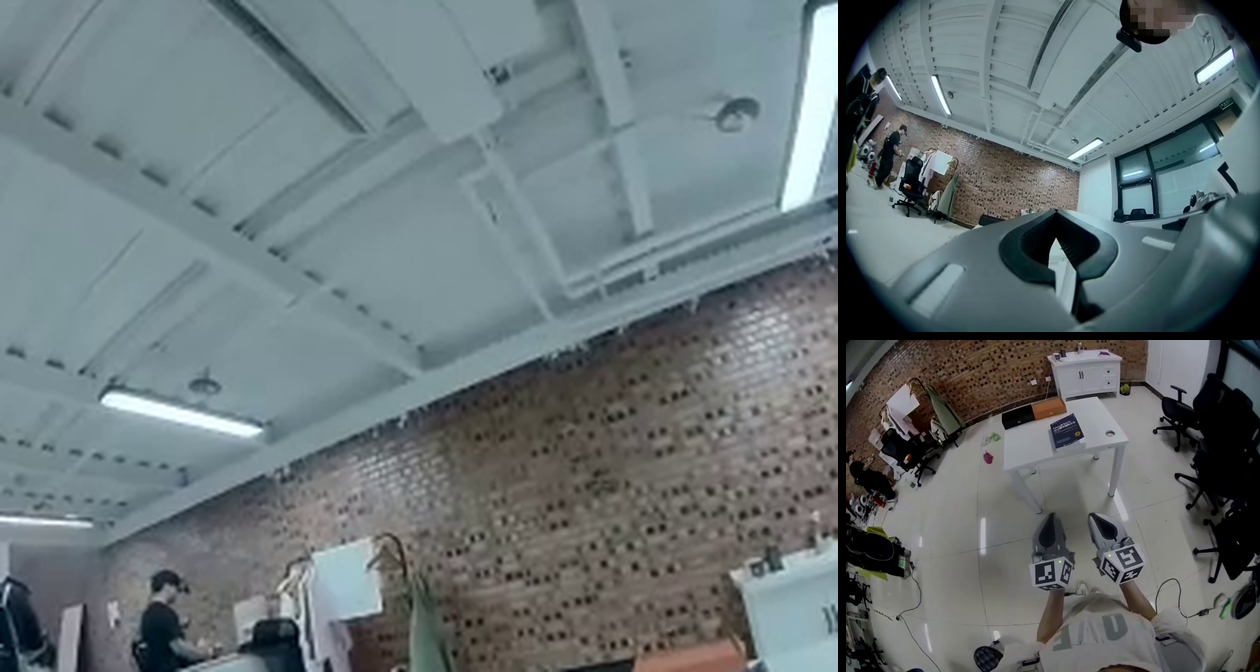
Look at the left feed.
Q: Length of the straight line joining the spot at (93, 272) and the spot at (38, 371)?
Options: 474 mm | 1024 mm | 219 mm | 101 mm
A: 1024 mm
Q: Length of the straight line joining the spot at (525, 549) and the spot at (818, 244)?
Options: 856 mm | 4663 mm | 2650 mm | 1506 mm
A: 2650 mm
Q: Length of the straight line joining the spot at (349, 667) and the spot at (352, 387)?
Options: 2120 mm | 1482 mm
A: 2120 mm
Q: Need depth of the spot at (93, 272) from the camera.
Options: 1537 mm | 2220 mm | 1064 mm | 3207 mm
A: 2220 mm
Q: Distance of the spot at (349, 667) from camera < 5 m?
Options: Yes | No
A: Yes
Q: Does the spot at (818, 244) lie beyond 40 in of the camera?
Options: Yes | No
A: Yes
